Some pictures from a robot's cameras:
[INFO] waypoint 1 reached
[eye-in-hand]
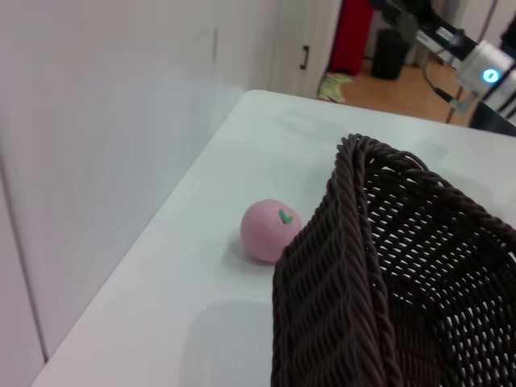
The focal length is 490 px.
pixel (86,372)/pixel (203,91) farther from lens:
pixel (203,91)
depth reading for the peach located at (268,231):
53.1 centimetres
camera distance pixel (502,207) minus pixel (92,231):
29.1 centimetres
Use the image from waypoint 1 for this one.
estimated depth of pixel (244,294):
51.7 centimetres
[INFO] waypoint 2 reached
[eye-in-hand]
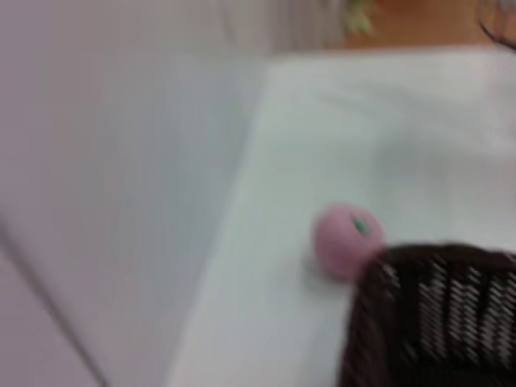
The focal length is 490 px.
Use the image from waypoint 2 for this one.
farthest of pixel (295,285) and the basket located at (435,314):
pixel (295,285)
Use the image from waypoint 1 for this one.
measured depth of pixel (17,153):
33.7 centimetres
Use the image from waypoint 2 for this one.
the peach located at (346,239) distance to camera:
46.7 centimetres
